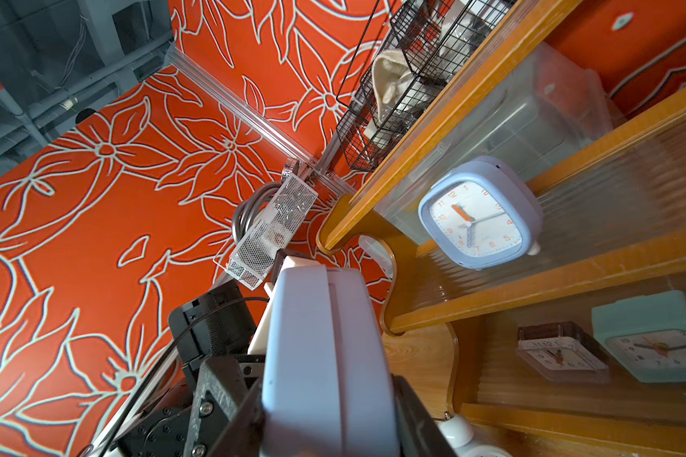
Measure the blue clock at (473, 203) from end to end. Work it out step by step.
Physical size ≈ 9.2 cm
Endpoints: (448, 173), (516, 257)
Size in the image = √((516 − 448)² + (257 − 173)²) = 108 px
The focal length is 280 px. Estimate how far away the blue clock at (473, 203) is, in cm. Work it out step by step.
Distance = focal length × physical size / size in the image = 280 × 9.2 / 108 = 23.9 cm
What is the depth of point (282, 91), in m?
0.744
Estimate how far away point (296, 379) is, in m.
0.078
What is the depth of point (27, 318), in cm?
53.9
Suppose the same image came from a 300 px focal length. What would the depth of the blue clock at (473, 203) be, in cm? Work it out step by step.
Distance = focal length × physical size / size in the image = 300 × 9.2 / 108 = 25.6 cm
